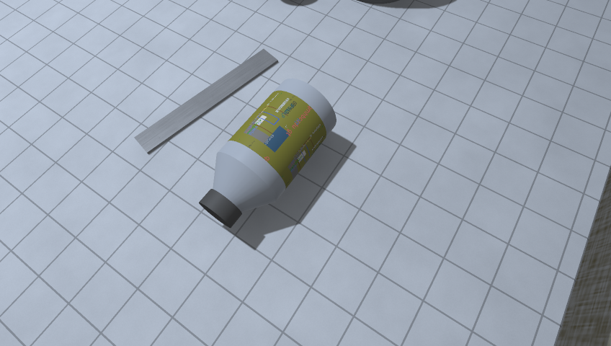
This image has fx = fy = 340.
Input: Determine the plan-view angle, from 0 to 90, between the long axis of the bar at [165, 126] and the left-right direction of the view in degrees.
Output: 43
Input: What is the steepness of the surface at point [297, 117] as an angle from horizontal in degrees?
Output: 25
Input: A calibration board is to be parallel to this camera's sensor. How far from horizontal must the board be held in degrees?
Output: 27
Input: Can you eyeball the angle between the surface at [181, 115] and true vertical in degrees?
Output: 90
